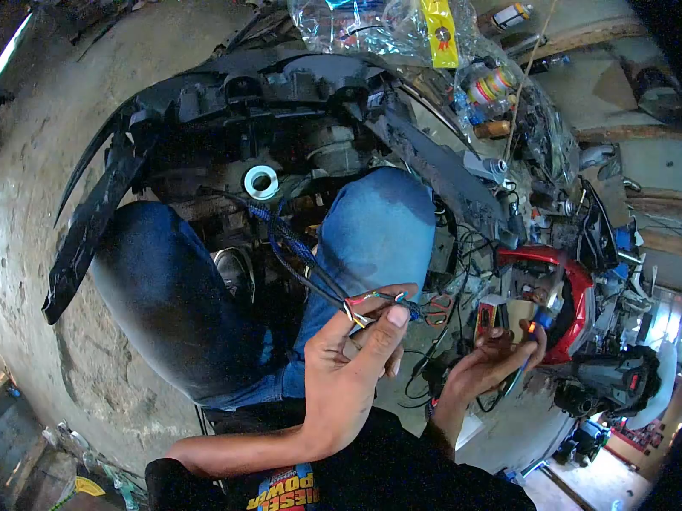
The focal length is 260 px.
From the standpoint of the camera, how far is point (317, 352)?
0.20m

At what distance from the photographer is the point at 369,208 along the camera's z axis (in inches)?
8.98

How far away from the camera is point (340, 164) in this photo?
22.6cm

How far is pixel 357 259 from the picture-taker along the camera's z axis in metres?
0.25

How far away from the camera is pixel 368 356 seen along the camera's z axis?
0.18 meters

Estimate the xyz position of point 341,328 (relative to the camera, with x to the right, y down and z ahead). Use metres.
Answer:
(0.001, 0.059, 0.205)

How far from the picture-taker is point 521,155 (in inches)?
31.50

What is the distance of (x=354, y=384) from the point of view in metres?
0.17

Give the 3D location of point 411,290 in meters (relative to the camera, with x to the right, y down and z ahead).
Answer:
(0.055, 0.027, 0.199)

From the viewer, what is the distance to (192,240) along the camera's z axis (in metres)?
0.25

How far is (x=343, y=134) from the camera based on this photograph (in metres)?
0.20

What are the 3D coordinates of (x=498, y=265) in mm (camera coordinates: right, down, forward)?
(549, 32, 790)
